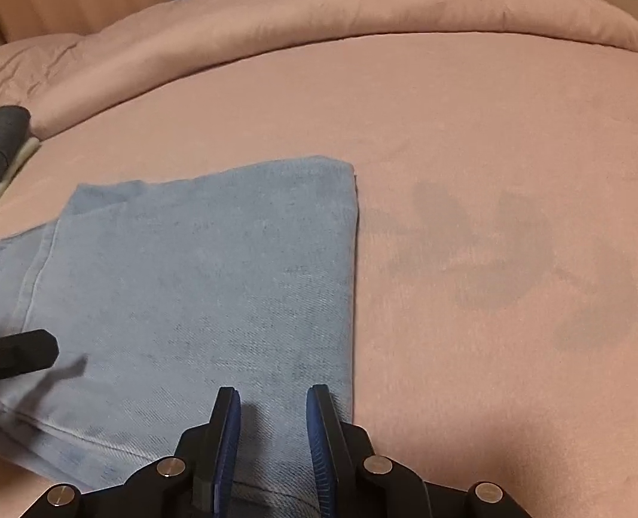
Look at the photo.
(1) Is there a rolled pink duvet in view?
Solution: yes
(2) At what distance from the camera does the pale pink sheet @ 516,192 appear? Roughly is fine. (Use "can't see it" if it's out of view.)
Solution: 18 cm
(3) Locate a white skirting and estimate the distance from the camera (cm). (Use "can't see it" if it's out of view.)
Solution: can't see it
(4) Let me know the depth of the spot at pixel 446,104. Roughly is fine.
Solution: 27 cm
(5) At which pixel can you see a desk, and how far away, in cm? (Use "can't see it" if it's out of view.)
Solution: can't see it
